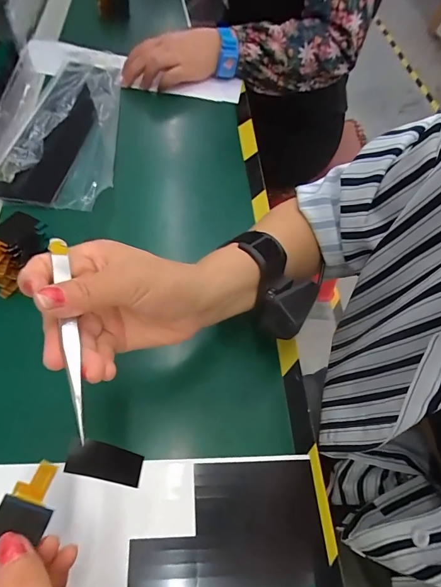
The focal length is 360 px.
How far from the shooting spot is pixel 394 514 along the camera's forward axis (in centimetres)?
30.8

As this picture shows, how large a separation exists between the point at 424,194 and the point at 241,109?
16.79 inches

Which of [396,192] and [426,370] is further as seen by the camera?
[396,192]

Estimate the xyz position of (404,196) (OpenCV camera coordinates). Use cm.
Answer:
(13.0, -6.7, 27.4)

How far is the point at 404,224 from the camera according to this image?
266mm

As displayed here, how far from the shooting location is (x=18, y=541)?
15.9cm

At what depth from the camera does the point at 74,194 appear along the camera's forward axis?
42.8cm

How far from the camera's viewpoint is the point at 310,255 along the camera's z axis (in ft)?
1.12

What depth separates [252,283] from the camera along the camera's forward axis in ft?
0.94

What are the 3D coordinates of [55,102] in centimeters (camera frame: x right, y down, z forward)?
(-22.5, -25.7, 51.4)

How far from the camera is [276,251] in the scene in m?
0.31

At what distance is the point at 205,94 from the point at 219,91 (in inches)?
0.92

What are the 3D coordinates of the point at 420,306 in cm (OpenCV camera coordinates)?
(13.4, 1.0, 25.3)

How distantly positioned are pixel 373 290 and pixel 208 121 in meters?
0.41

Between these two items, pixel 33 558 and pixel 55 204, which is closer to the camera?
pixel 33 558

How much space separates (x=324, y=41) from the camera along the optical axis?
605 millimetres

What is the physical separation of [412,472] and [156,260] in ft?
0.93

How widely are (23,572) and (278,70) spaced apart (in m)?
0.68

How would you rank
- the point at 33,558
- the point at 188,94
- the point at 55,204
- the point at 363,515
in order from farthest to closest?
the point at 188,94
the point at 55,204
the point at 363,515
the point at 33,558

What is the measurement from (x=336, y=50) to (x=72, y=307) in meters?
0.63

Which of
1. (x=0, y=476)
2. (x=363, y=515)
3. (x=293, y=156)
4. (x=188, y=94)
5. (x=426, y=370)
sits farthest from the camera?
(x=293, y=156)

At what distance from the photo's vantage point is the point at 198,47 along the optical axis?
0.56 meters

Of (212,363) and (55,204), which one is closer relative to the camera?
(212,363)
